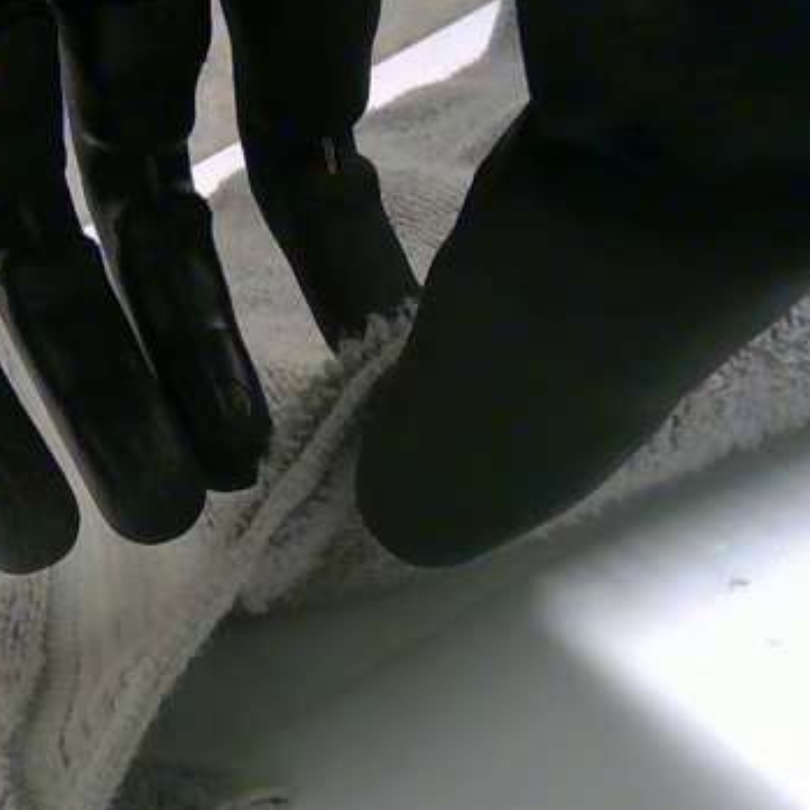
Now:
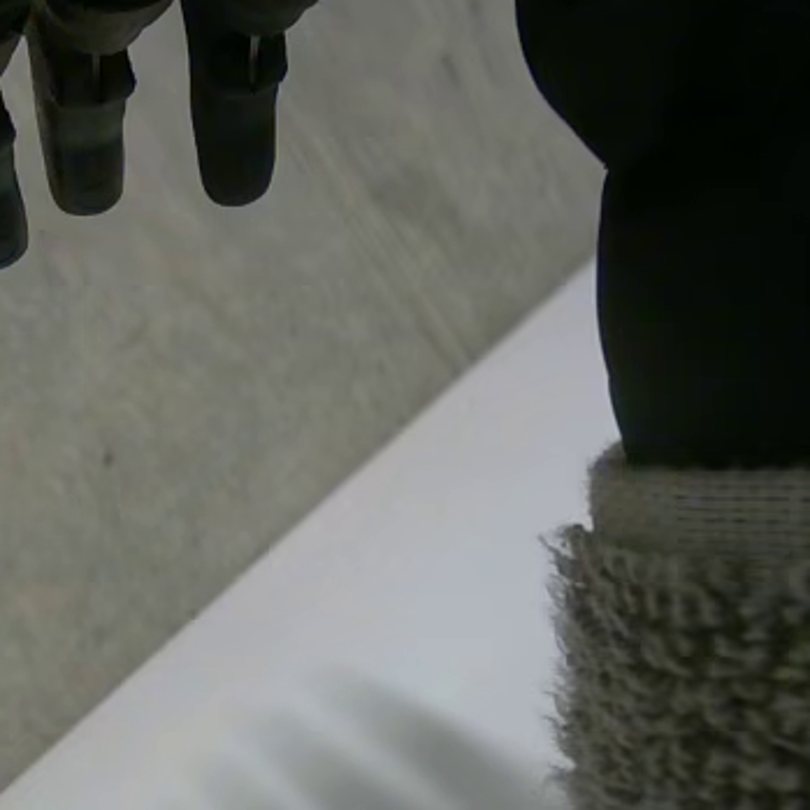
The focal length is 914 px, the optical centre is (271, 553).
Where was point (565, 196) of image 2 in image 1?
out of view
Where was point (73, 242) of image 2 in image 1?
out of view
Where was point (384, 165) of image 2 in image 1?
out of view
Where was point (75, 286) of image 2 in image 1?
out of view
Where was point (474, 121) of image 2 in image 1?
out of view
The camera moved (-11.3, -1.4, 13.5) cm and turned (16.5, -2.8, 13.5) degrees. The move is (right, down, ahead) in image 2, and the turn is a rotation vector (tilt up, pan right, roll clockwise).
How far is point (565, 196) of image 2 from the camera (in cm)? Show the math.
Same point in image 1: out of view, so can't triangulate
Estimated depth ≈ 57.7 cm
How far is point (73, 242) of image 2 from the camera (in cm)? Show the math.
Same point in image 1: out of view, so can't triangulate
Estimated depth ≈ 48.3 cm
